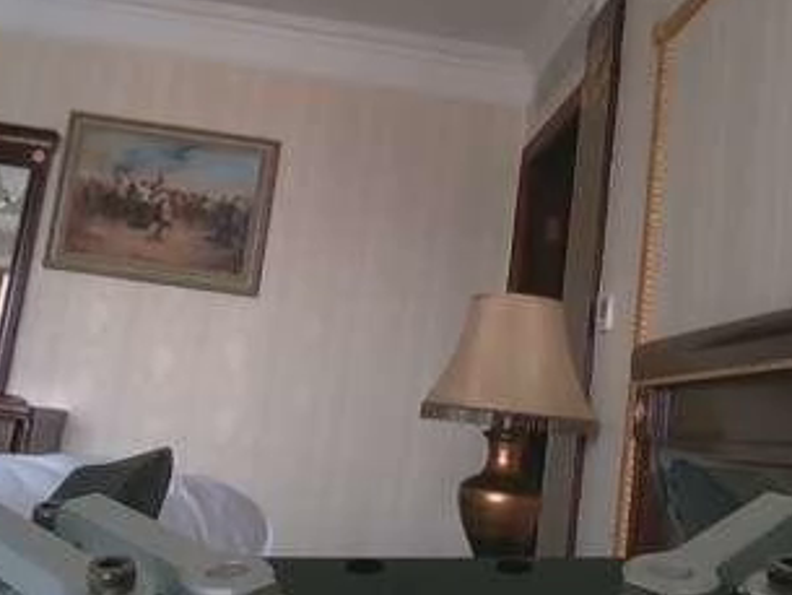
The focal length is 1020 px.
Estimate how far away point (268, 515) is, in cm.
353.5
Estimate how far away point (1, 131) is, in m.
3.644
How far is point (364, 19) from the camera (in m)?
3.787
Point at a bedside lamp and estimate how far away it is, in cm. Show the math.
Position in the image: (512, 378)
Endpoints: (460, 512), (560, 306)
Size in pixels = sqrt((560 - 460)**2 + (512 - 306)**2) = 229 px
True size ~ 53.7 cm
Distance = focal length * true size / size in pixels = 1020 * 53.7 / 229 = 239.2 cm
